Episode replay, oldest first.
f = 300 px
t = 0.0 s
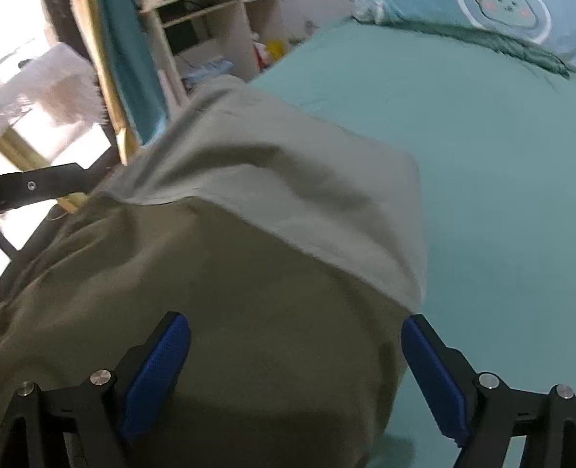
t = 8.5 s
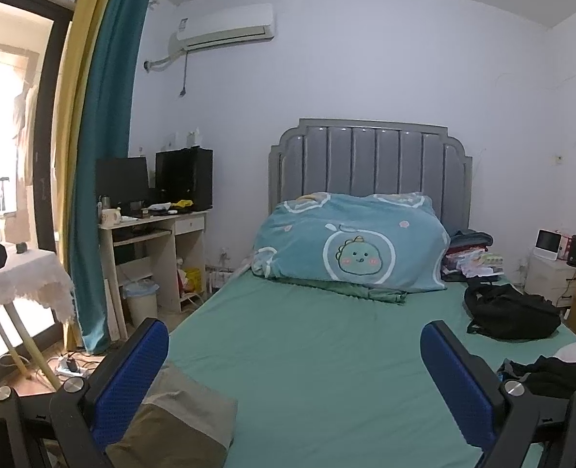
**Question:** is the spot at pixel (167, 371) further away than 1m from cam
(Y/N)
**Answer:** N

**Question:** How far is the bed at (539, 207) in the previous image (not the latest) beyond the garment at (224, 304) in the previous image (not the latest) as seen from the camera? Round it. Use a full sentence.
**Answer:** Subtracting the depth of the garment at (224, 304) in the previous image (not the latest) from that of the bed at (539, 207) in the previous image (not the latest) gives 0.09m.

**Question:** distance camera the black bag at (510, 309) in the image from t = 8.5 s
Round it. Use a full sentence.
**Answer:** The black bag at (510, 309) in the image from t = 8.5 s lies at roughly 0.73m from the camera.

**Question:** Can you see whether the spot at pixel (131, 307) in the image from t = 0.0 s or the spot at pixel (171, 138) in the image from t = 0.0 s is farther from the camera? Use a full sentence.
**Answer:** Checking the spot at pixel (131, 307) in the image from t = 0.0 s against the spot at pixel (171, 138) in the image from t = 0.0 s, the farther from the camera turns out to be the spot at pixel (171, 138) in the image from t = 0.0 s.

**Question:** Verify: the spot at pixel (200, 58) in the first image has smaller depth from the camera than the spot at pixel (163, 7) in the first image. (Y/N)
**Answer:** N

